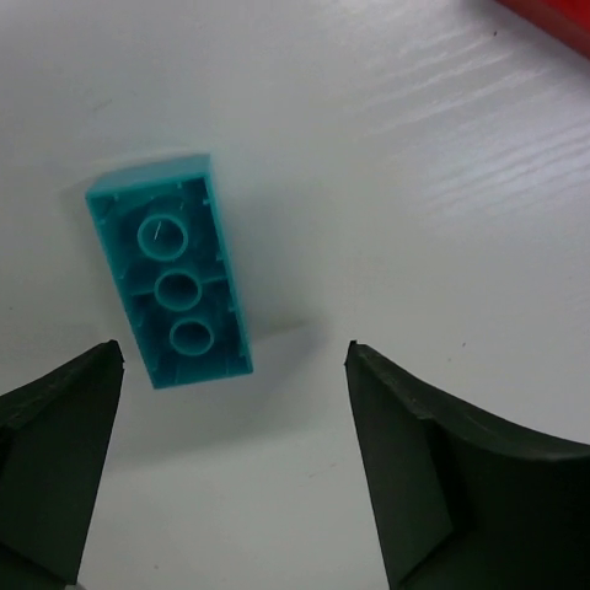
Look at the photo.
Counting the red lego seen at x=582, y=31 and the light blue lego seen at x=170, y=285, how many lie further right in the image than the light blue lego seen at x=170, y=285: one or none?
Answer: one
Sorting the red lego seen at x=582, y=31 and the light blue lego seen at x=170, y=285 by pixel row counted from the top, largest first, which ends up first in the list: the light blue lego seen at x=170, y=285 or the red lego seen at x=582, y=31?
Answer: the light blue lego
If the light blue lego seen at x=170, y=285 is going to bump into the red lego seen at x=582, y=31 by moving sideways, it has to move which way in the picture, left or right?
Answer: right
